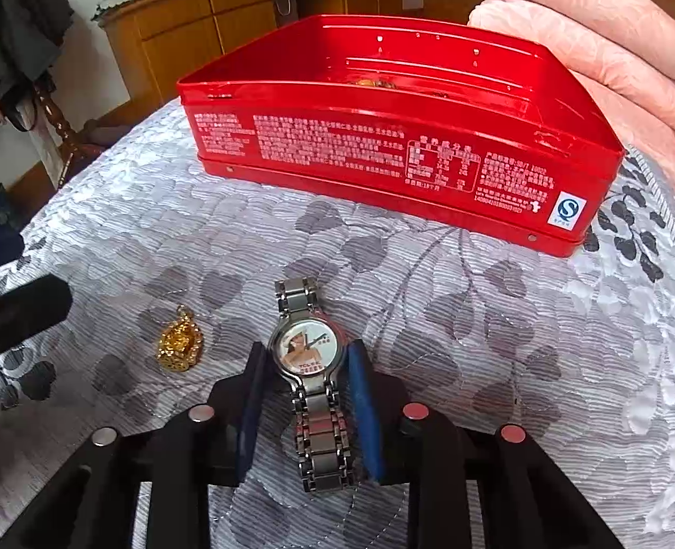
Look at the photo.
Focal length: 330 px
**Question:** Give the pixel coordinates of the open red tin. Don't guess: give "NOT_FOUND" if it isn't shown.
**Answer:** column 388, row 153

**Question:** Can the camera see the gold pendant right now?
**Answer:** Yes.

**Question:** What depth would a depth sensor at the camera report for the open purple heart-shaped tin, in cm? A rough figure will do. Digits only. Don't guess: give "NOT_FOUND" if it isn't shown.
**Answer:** NOT_FOUND

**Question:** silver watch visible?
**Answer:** Yes.

